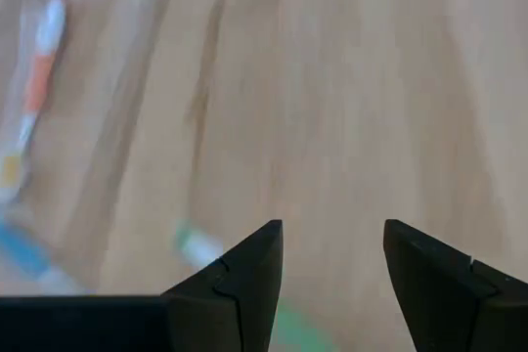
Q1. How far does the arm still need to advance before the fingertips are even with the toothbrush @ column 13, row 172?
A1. Still 9.3 cm.

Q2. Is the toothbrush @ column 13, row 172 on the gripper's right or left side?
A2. The toothbrush @ column 13, row 172? left.

